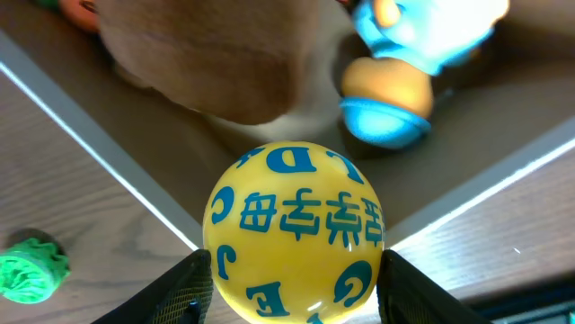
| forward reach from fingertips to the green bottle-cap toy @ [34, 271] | 100 millimetres |
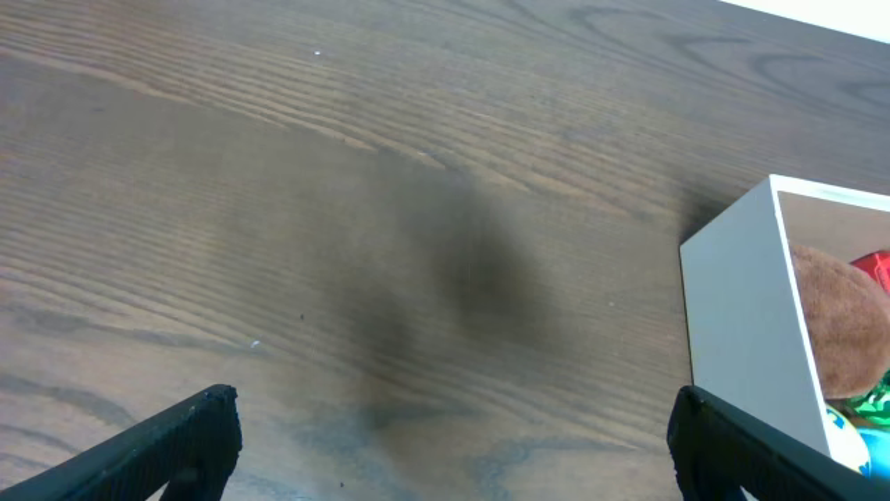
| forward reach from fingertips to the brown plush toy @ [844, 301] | 158 millimetres |
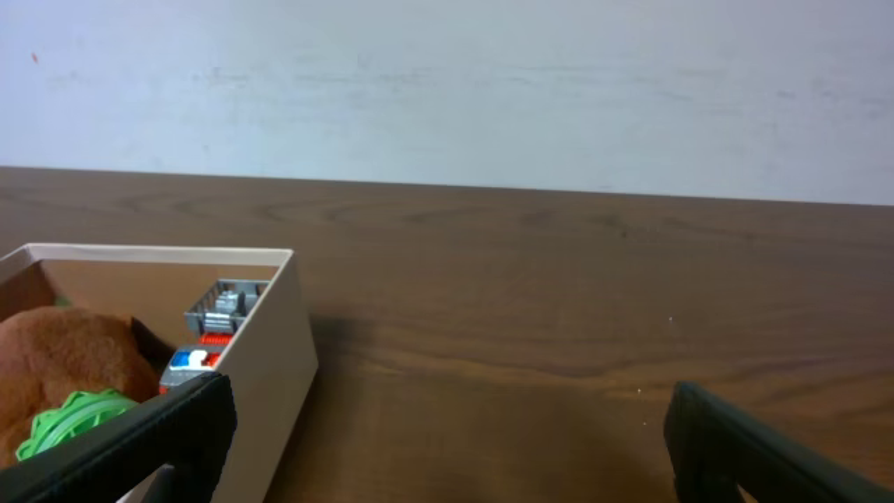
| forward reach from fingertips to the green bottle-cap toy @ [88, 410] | 88 millimetres |
